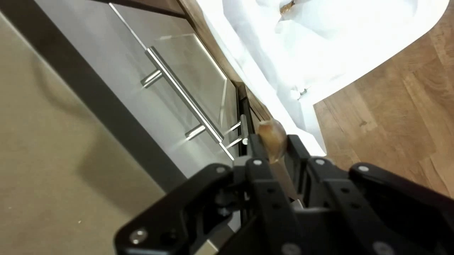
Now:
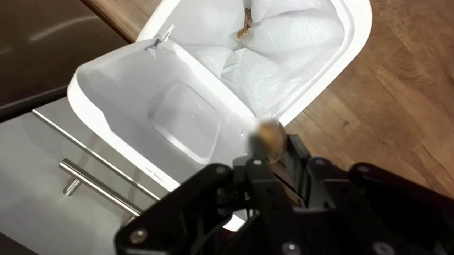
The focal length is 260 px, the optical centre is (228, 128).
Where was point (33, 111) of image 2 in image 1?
[110, 5]
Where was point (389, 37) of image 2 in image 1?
[426, 45]
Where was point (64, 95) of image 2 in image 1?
[131, 7]
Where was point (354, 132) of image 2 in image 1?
[369, 134]
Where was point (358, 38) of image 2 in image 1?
[430, 16]
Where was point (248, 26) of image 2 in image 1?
[293, 3]
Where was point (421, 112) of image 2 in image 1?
[438, 127]
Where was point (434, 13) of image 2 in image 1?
out of view
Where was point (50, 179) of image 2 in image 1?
[129, 67]
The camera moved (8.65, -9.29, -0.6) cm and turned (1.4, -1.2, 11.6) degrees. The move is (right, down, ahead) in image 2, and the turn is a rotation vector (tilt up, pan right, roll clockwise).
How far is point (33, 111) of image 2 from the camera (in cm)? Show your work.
In image 1: (110, 5)
Lens distortion: small
Corrected for the turn = (110, 5) rotated by (-1.4, 1.2, -11.6) degrees = (96, 39)
Parallax in y = 39 − 111 = -72 px
Pixels from centre = 39 − 128 = -89 px
Depth = (focal length × move down − pixels from centre × move ahead) ÷ parallax = (260 × (-9.29) − (-89) × (-0.6)) ÷ (-72) = (-2415.4 − 53.4) ÷ (-72) = -2468.8 ÷ (-72) = 34.3 cm
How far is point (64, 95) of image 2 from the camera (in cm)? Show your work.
In image 1: (131, 7)
Lens distortion: small
Corrected for the turn = (131, 7) rotated by (-1.4, 1.2, -11.6) degrees = (117, 36)
Parallax in y = 36 − 95 = -59 px
Pixels from centre = 36 − 128 = -92 px
Depth = (focal length × move down − pixels from centre × move ahead) ÷ parallax = (260 × (-9.29) − (-92) × (-0.6)) ÷ (-59) = (-2415.4 − 55.2) ÷ (-59) = -2470.6 ÷ (-59) = 41.9 cm
